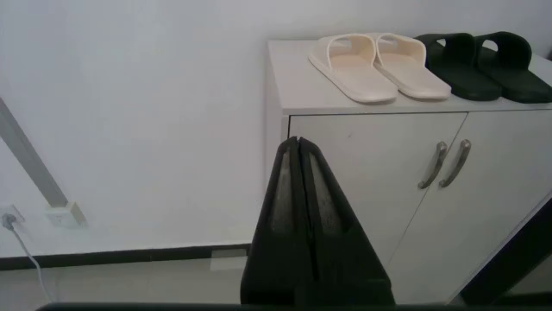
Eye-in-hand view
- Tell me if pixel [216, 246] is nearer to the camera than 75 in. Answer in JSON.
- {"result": true}
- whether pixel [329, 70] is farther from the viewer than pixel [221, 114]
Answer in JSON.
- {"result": false}
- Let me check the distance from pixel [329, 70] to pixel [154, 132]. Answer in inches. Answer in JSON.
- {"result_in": 17.1}
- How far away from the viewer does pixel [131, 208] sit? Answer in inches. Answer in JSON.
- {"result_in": 30.3}
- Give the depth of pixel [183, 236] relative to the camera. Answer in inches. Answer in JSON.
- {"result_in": 34.2}
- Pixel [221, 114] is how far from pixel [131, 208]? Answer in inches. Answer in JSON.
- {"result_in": 15.4}
